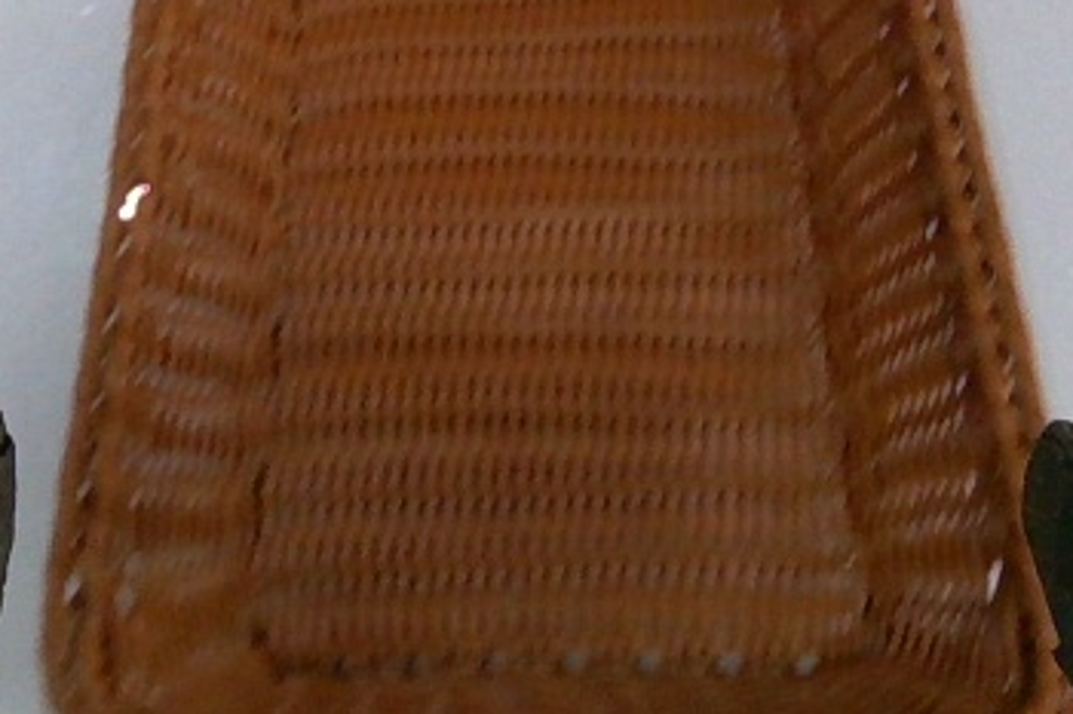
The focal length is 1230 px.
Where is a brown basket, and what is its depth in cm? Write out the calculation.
Location: (559, 409)
Opposite edges: (102, 251), (1007, 251)
Size in pixels = 1007 - 102 = 905 px
Real size ~ 24.5 cm
Distance from the camera = focal length * real size / size in pixels = 1230 * 24.5 / 905 = 33.3 cm
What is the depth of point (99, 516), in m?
0.308
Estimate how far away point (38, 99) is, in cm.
43.6
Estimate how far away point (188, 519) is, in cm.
33.6
